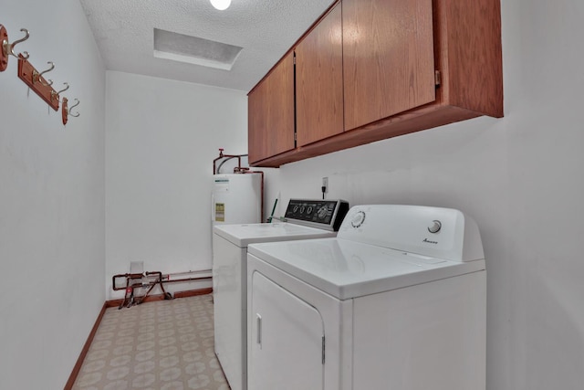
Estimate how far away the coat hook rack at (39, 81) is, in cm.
125.3
